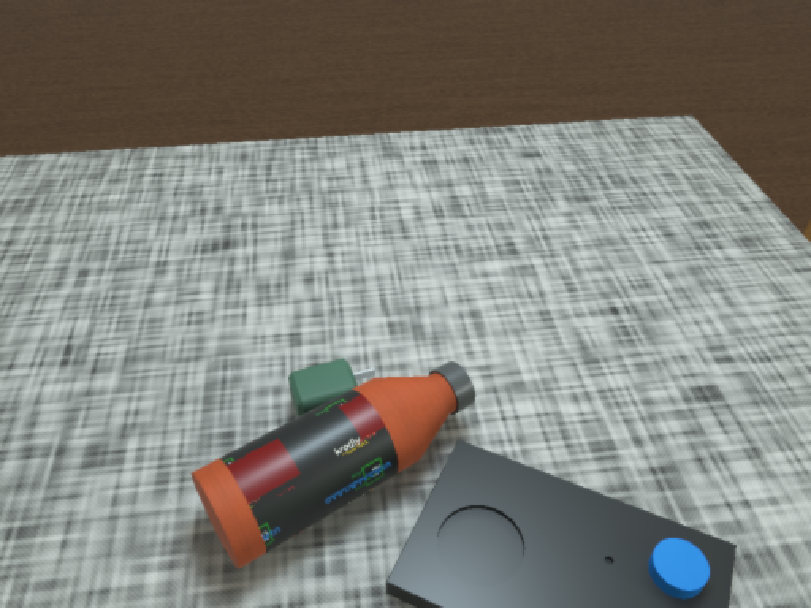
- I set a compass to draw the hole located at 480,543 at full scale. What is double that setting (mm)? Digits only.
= 46
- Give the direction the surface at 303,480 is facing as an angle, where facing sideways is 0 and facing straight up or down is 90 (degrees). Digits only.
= 48
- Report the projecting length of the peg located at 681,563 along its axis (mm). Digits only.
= 9
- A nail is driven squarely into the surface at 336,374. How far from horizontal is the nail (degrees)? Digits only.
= 90
